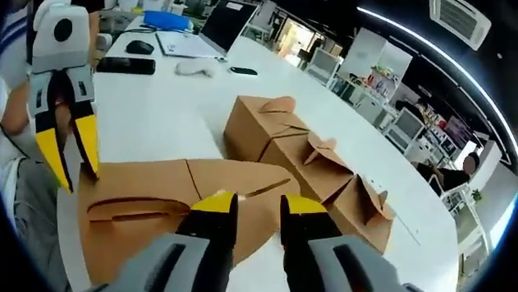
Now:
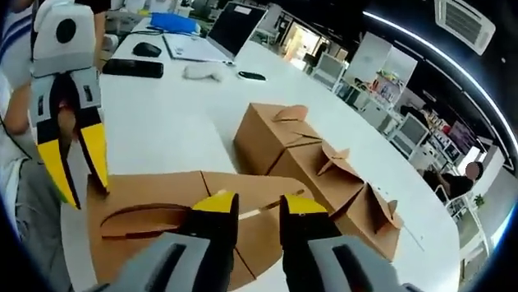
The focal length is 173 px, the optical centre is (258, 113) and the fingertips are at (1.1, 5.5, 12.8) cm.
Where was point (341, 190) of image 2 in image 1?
[328, 180]
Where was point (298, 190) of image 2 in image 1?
[284, 179]
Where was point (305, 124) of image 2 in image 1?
[294, 116]
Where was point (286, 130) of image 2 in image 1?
[273, 121]
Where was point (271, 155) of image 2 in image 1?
[258, 147]
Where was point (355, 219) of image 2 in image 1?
[344, 209]
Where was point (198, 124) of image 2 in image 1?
[188, 118]
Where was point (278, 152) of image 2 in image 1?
[265, 143]
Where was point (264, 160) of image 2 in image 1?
[253, 152]
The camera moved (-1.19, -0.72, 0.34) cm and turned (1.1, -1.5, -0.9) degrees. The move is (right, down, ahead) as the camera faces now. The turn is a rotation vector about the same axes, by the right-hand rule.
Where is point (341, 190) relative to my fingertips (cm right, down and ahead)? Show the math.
In image 1: (328, 180)
Lens distortion: too large to triangulate
Estimated depth ≈ 17.0 cm
Right of the camera ≈ 9.5 cm
Down from the camera ≈ 8.9 cm
Offset = (right, down, depth) − fingertips = (9.5, 8.9, 17.0) − (1.1, 5.5, 12.8) = (8.4, 3.4, 4.2) cm
Is that point where the fingertips would close? no
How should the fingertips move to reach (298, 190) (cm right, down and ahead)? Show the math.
In image 1: (284, 179)
Lens distortion: too large to triangulate
Estimated depth ≈ 13.9 cm
Right of the camera ≈ 3.5 cm
Down from the camera ≈ 6.8 cm
Offset = (right, down, depth) − fingertips = (3.5, 6.8, 13.9) − (1.1, 5.5, 12.8) = (2.4, 1.3, 1.1) cm
Is that point where the fingertips would close? maybe
